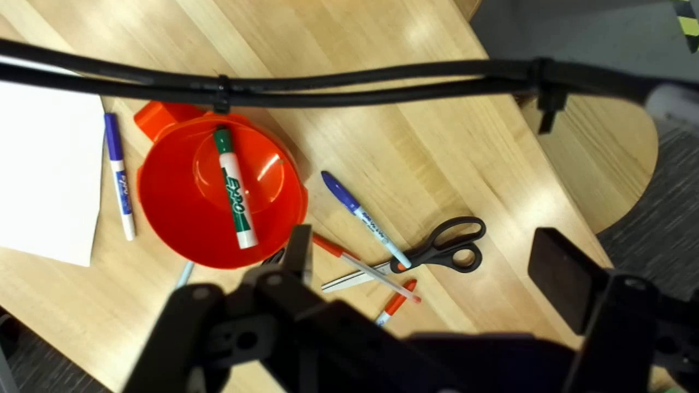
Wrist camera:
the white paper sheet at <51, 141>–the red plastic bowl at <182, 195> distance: 14.2 centimeters.
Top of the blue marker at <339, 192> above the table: 2.0 centimeters.
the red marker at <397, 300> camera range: 47.6 centimeters.
